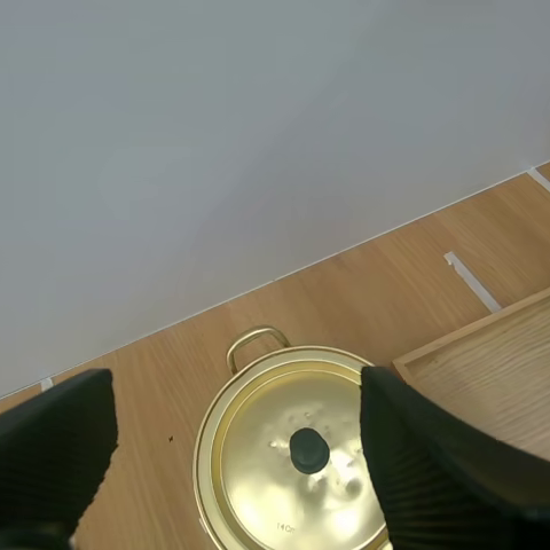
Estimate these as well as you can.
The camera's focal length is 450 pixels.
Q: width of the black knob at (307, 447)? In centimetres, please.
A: 2.6 centimetres
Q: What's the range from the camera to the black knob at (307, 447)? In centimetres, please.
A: 30.0 centimetres
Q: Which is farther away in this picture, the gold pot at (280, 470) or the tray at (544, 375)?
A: the tray
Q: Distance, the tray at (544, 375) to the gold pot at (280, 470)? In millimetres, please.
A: 257 millimetres
